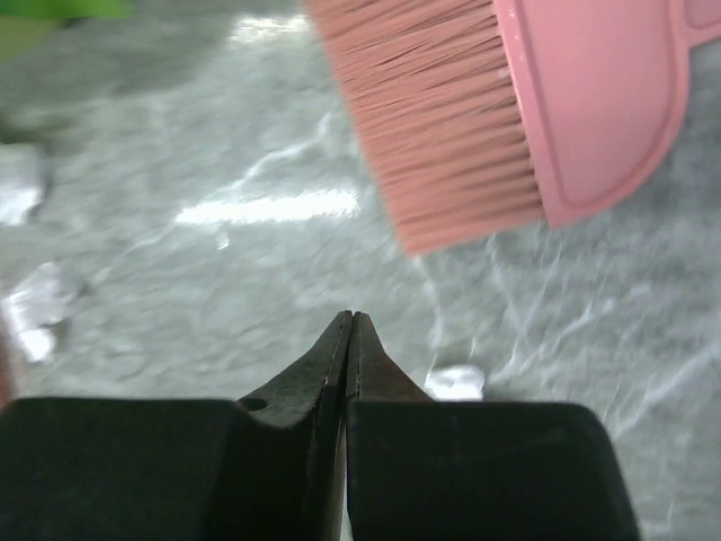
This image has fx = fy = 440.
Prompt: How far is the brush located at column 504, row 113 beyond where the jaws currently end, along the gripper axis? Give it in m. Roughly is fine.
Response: 0.06 m.

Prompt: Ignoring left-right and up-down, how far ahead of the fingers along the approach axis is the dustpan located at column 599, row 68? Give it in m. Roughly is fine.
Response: 0.07 m.

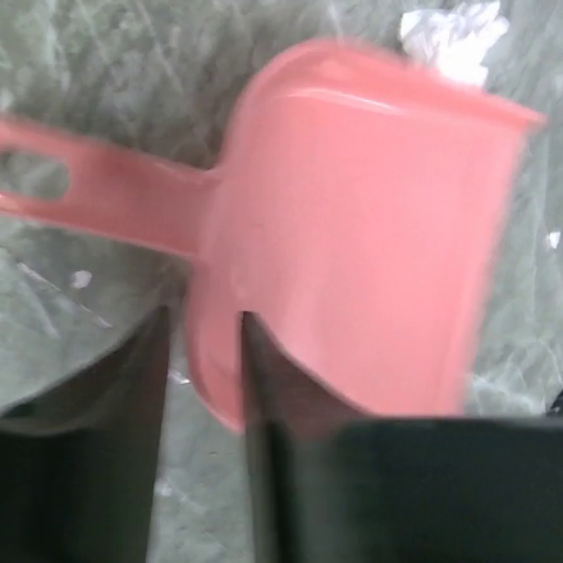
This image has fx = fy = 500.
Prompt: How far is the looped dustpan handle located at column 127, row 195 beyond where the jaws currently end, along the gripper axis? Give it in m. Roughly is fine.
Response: 0.05 m.

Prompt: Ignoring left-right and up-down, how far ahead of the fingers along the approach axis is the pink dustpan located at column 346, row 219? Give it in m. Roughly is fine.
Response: 0.07 m.

